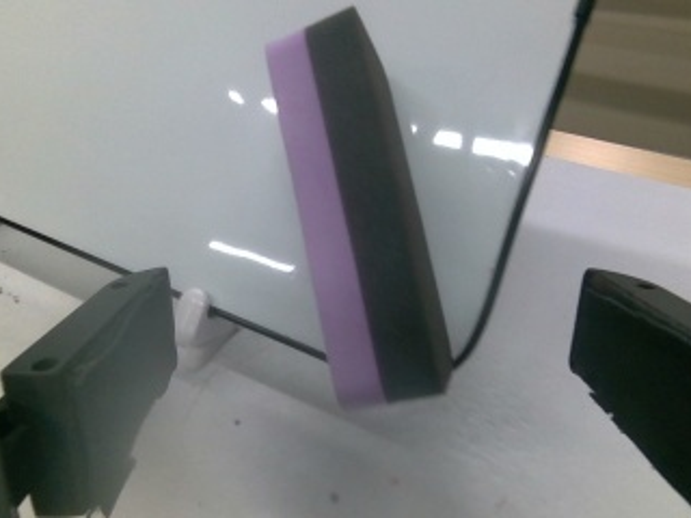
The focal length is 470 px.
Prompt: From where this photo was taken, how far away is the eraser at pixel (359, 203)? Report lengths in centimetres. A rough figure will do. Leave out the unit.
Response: 12

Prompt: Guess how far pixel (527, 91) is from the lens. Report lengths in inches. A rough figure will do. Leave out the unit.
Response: 6

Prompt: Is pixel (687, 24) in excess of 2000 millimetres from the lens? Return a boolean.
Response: false

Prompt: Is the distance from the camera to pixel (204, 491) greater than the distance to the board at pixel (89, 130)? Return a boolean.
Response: false

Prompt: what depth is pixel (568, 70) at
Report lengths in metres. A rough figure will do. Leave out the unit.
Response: 0.16

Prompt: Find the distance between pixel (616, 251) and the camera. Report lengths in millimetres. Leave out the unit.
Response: 274

